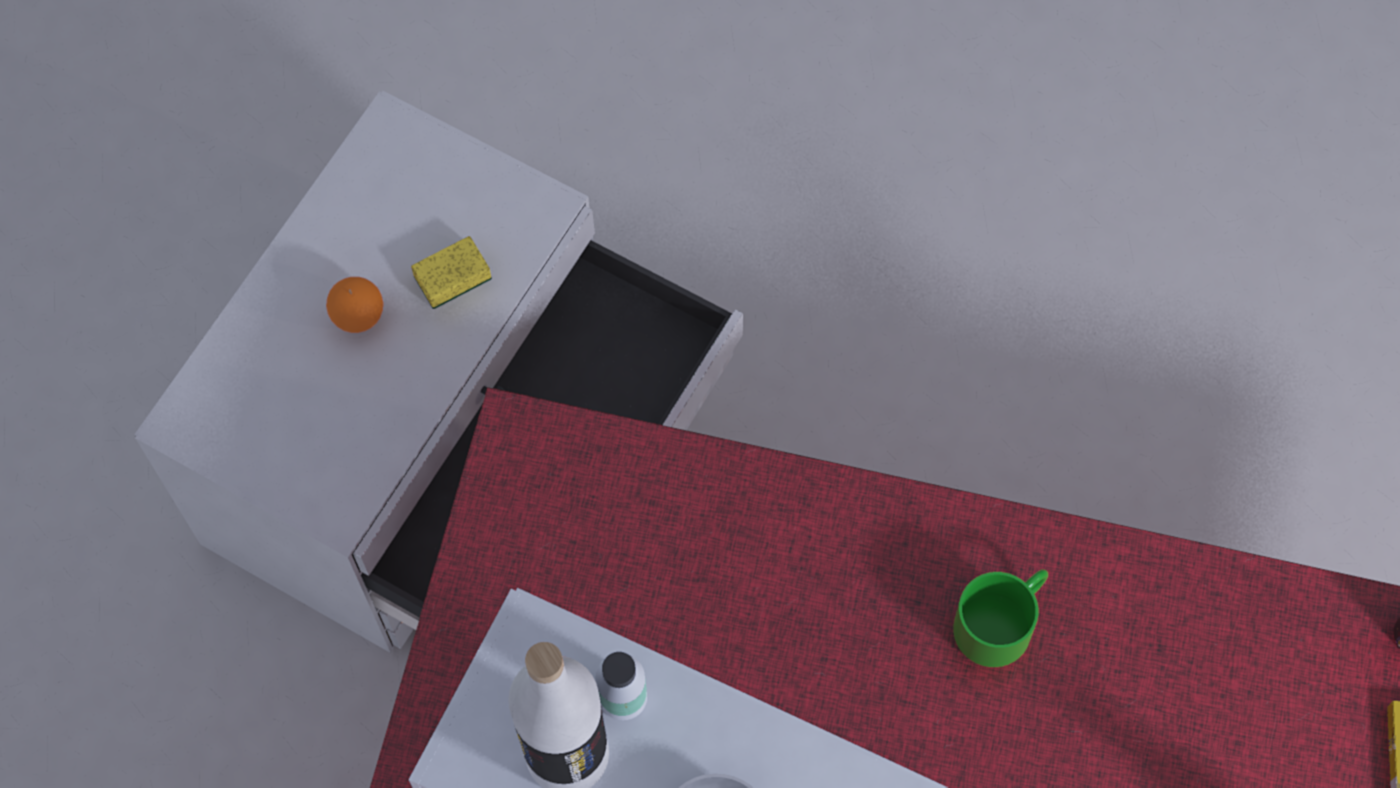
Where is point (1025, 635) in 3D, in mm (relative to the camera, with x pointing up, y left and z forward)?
(-265, -357, 2685)

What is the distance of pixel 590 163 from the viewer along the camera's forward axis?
367.9cm

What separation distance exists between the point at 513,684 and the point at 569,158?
1.730 m

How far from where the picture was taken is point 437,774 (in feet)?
7.308

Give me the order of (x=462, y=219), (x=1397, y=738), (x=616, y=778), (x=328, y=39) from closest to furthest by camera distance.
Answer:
1. (x=616, y=778)
2. (x=1397, y=738)
3. (x=462, y=219)
4. (x=328, y=39)

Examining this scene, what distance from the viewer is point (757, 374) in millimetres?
3543

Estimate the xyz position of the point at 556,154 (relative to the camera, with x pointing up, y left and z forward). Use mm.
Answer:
(360, 216, 3686)

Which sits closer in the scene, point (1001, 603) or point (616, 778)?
point (616, 778)

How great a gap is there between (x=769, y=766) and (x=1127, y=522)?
1.345 m

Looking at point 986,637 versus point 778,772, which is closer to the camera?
point 778,772

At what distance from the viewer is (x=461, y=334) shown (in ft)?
10.259

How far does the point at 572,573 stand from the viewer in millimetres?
2798

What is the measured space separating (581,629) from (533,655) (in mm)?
323

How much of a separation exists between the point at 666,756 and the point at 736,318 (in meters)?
1.088

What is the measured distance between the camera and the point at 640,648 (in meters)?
2.271

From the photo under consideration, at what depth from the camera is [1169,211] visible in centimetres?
363.6

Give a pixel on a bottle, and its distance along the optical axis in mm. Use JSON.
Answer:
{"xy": [558, 719], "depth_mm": 2027}

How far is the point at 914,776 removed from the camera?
7.288 feet
